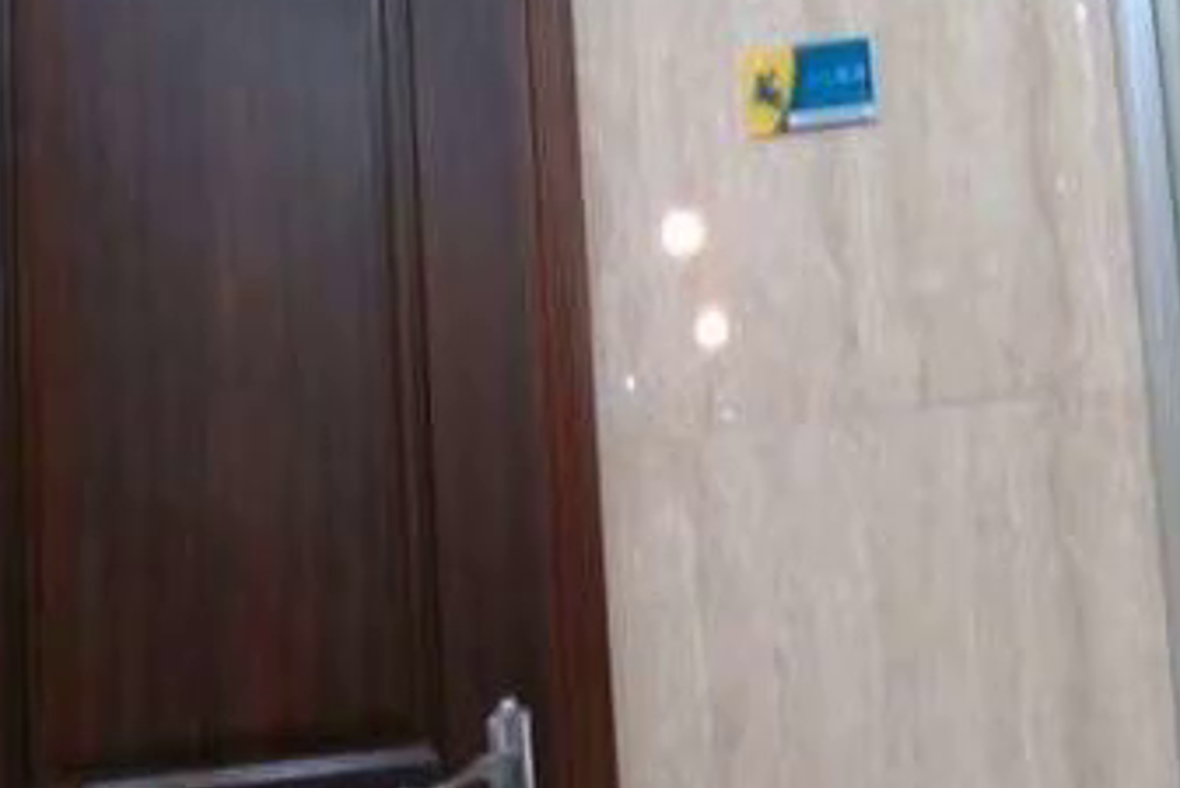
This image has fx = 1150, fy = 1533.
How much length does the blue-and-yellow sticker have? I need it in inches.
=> 4.7
